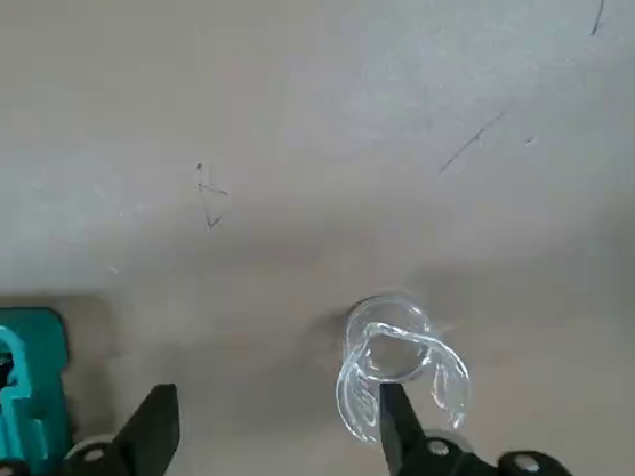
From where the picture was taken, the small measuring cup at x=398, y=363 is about 9.0 inches away.
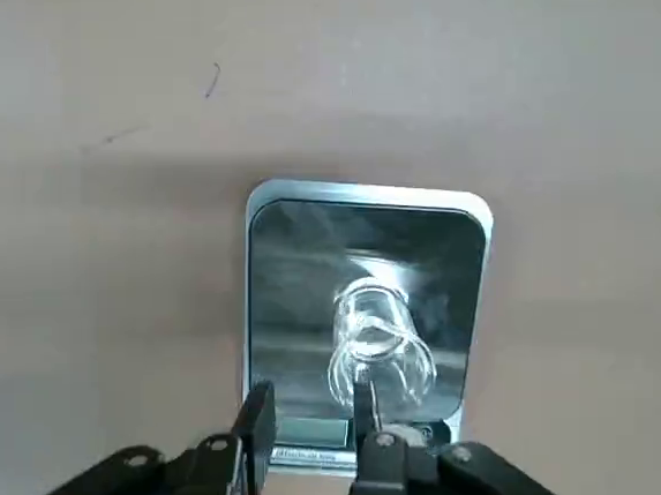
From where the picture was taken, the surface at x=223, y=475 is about 3.7 inches away.
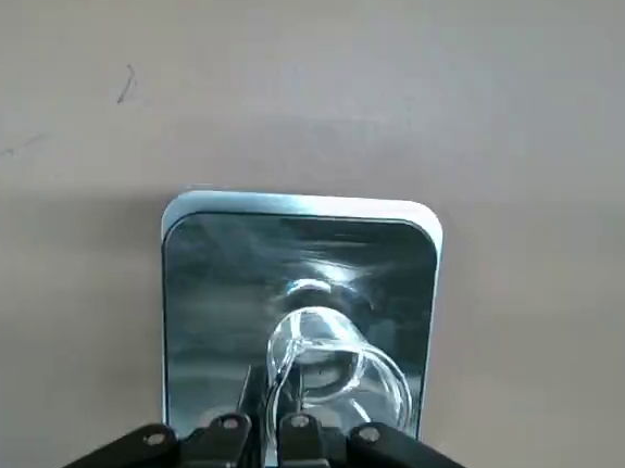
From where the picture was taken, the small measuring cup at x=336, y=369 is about 8.1 inches away.
